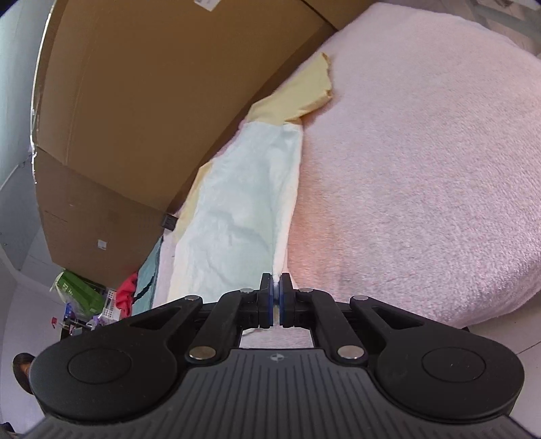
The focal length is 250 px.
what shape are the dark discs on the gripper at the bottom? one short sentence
They're round.
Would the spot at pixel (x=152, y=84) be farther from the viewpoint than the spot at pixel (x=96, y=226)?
Nope
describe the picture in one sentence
A black gripper is over a pale garment with yellow parts lying on a pinkish surface, with a big brown object beside it and some clutter in the background.
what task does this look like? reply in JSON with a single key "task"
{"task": "handling or folding a garment"}
